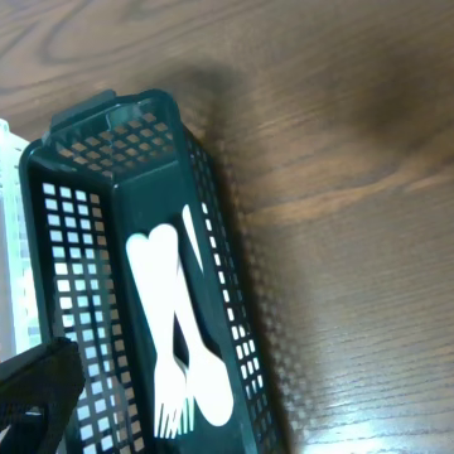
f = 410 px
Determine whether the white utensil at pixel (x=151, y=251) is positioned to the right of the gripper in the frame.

No.

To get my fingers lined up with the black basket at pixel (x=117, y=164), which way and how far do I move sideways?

Left 12.4 centimeters.

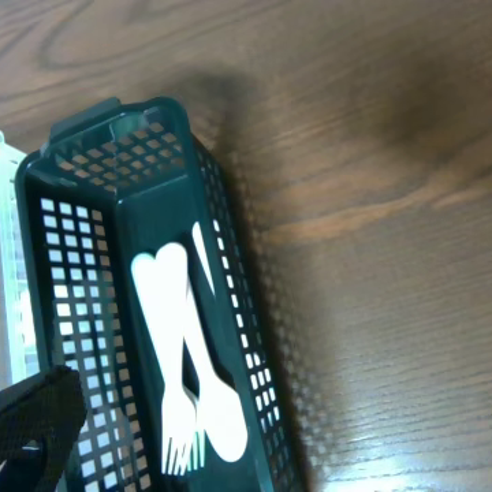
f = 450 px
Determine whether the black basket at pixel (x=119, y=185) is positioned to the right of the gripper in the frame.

No.

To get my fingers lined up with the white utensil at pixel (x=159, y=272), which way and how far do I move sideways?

Left 9.6 centimeters.

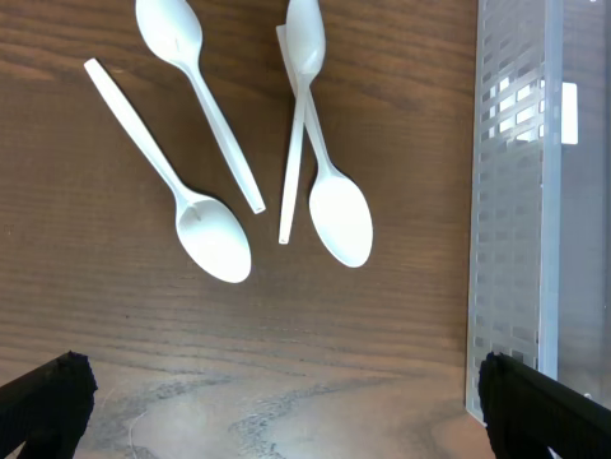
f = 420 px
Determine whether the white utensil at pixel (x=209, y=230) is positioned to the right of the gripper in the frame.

No.

